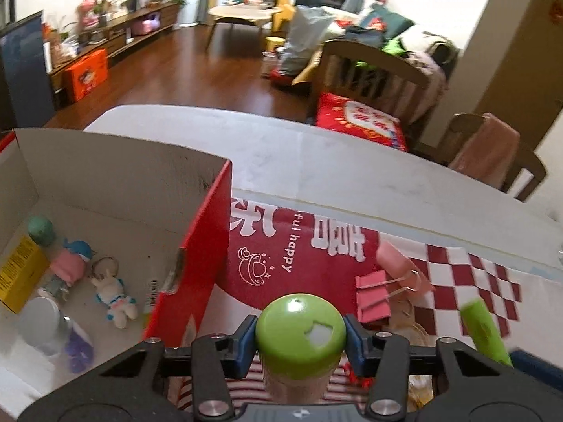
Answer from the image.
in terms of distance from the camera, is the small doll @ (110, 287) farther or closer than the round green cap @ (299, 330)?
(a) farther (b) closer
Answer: a
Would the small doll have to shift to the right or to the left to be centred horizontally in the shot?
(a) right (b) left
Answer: a
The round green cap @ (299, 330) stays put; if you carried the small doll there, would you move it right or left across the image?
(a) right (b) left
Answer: a
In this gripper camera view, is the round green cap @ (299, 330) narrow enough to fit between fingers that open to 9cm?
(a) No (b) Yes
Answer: b
